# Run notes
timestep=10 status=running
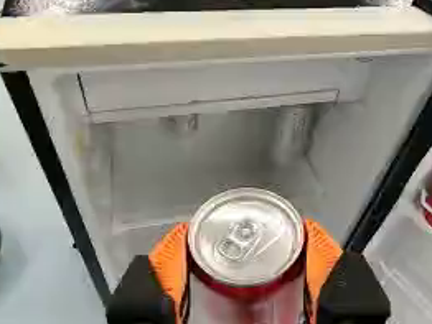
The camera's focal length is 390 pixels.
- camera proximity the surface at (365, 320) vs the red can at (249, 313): the surface at (365, 320)
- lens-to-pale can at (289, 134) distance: 71 centimeters
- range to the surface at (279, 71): 45 centimeters
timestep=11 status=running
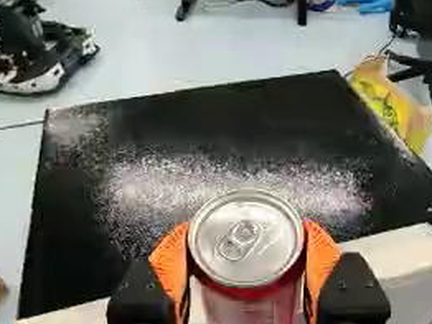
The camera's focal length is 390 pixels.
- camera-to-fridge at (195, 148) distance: 52 centimeters
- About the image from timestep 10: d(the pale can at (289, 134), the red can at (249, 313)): 56 centimeters
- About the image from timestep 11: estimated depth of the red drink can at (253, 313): 18 centimeters
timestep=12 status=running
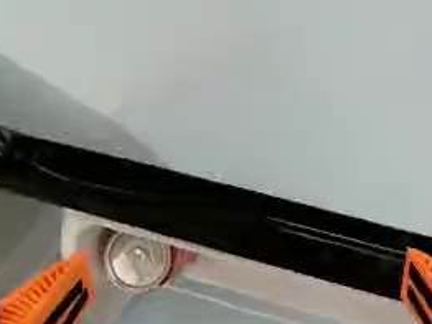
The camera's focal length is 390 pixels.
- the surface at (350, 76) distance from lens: 103 centimeters
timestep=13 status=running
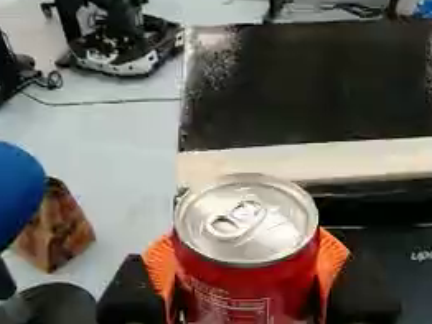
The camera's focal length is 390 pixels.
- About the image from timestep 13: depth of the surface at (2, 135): 188 centimeters
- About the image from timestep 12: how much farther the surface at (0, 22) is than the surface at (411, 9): 20 centimeters
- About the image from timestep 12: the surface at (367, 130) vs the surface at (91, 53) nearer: the surface at (367, 130)
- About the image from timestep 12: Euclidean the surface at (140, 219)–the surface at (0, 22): 123 centimeters
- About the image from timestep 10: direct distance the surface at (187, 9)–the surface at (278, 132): 40 centimeters
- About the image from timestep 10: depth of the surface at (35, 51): 33 centimeters
